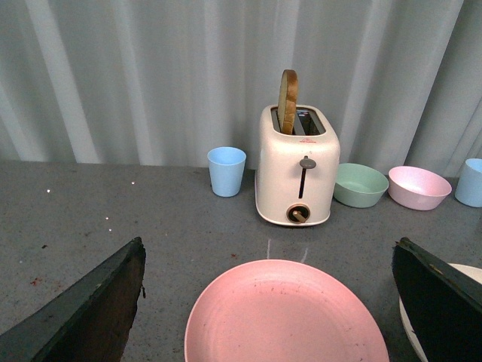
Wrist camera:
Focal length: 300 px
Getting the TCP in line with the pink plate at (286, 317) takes 52 millimetres to the right and 279 millimetres down.
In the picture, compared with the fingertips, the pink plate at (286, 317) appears lower.
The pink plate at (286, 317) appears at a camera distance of 395 millimetres.
